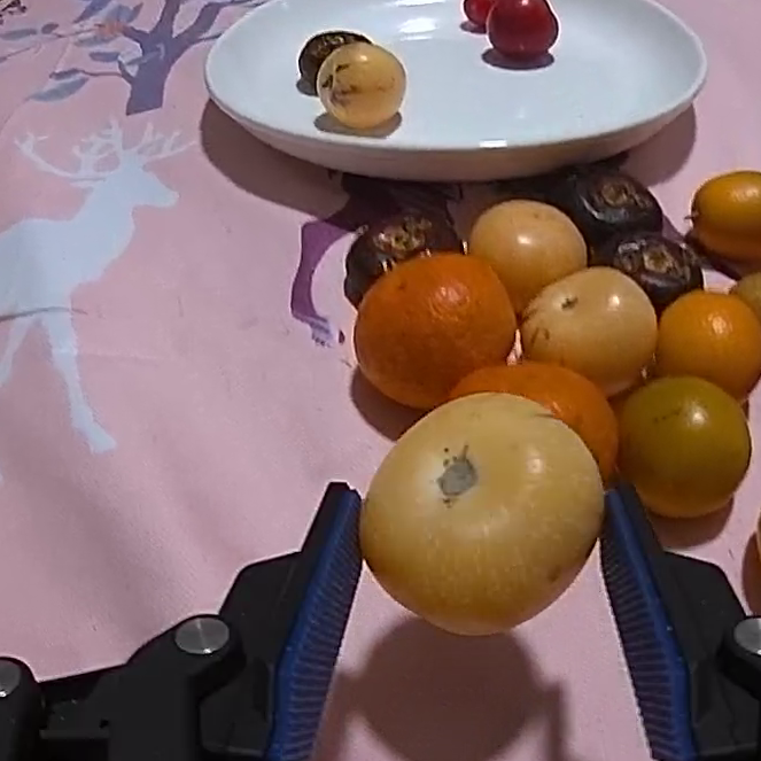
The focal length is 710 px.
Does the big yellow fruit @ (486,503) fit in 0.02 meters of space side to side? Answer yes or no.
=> No
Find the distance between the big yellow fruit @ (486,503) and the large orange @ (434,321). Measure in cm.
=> ~8.9 centimeters
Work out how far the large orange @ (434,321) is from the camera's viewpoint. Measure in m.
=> ~0.191 meters
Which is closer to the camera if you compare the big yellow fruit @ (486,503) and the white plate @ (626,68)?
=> The big yellow fruit
